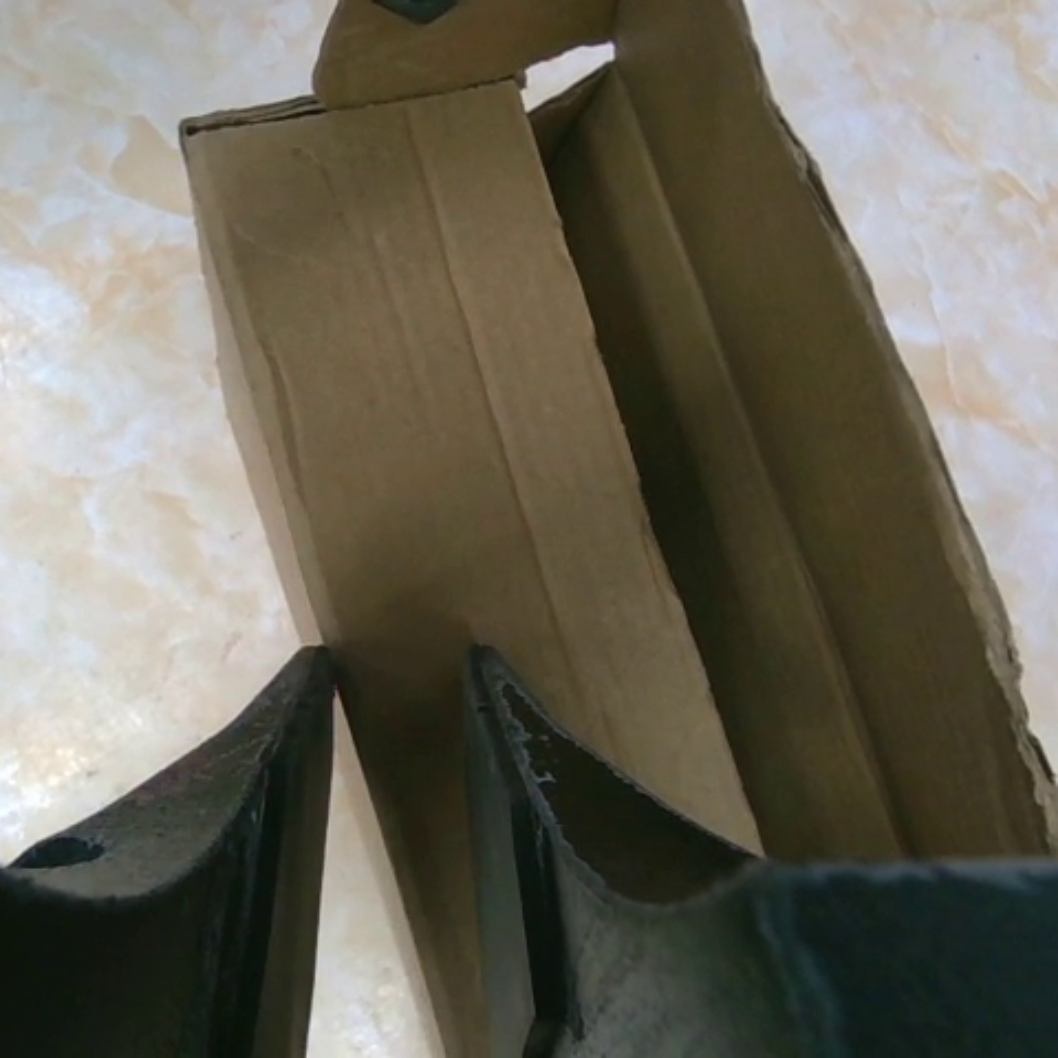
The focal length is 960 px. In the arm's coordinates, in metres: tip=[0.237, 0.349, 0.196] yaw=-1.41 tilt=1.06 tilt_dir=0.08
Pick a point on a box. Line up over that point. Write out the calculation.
Box: at (576, 408)
Spot straight below the gripper: (398, 666)
Offset right in the image ≈ 0.029 m
Offset up in the image ≈ 0.043 m
Image right, in the arm's axes = (cos(yaw), sin(yaw)) = (cos(-1.41), sin(-1.41)) = (0.160, -0.987)
Image up, in the arm's axes = (-sin(yaw), cos(yaw)) = (0.987, 0.160)
Move = offset right * image right + offset up * image up = 0.029 * (0.160, -0.987) + 0.043 * (0.987, 0.160) = (0.047, -0.022) m
Goal = tip + move = (0.237, 0.349) + (0.047, -0.022) = (0.284, 0.327) m
Distance to move = sqrt(0.047^2 + (-0.022)^2) = 0.052 m
Lined up before the move (within 0.02 m)? 0.052 >= 0.02, so no
